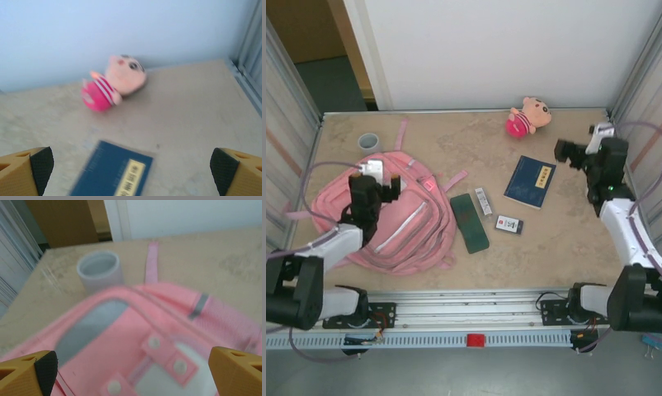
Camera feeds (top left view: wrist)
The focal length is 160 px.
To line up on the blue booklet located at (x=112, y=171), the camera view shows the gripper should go down.
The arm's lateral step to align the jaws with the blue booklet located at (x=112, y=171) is 3.6 cm left.
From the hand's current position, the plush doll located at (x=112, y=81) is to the left.
